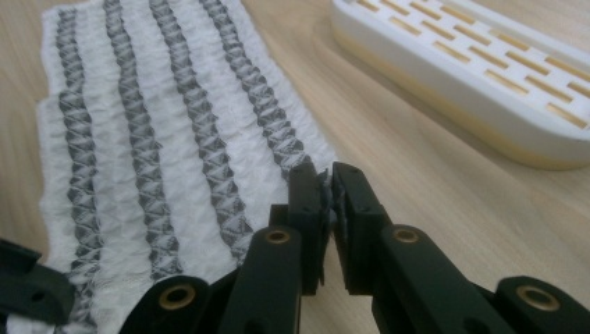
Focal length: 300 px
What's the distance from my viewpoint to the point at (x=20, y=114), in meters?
Estimated at 0.19 m.

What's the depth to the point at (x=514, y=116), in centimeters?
Depth: 13 cm.

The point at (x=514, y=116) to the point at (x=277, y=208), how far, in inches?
Best guess: 4 in.

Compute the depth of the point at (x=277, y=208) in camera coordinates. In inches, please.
About 3 in.

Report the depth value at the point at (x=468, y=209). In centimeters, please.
13 cm or so.

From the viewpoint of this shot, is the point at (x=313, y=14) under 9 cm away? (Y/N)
N

